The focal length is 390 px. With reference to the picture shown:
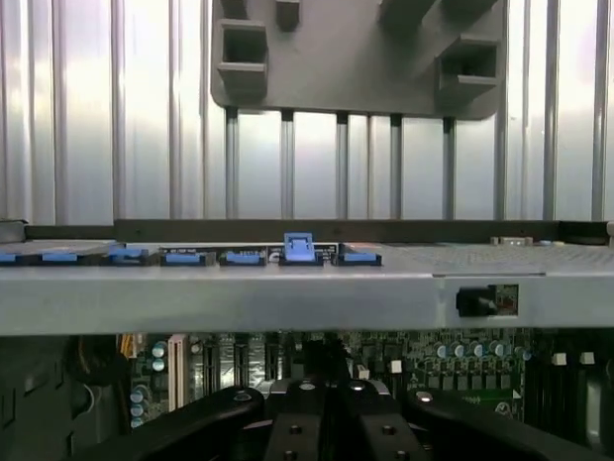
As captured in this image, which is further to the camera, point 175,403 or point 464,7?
point 464,7

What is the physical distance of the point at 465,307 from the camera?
0.117 metres

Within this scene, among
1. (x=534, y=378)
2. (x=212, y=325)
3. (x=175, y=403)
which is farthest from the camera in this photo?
(x=534, y=378)

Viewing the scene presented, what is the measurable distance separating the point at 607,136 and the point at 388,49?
0.181 metres

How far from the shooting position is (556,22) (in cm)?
29.1

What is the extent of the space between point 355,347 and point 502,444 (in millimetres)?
189

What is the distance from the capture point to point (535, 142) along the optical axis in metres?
0.292

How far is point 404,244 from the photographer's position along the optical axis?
24.8cm

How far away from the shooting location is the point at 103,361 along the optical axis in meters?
0.207

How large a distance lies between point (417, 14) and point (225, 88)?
141 mm

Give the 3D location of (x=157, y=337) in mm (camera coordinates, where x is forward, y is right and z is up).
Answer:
(256, -99, -71)

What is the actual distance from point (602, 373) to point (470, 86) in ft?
0.711

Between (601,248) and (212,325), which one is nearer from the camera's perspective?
(212,325)

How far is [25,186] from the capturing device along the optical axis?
266 mm

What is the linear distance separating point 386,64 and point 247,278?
0.735 feet

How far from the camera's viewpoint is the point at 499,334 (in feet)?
0.896

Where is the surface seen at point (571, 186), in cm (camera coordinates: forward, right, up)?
(29.4, 20.1, 3.3)

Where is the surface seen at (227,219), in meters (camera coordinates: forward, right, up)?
(0.264, -0.054, 0.007)

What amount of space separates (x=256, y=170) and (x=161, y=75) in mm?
93

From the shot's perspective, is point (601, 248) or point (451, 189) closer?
point (601, 248)

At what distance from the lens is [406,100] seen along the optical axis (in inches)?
11.07

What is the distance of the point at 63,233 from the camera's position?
0.873 ft

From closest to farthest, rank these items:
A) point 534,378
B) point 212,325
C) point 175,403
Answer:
point 212,325 → point 175,403 → point 534,378
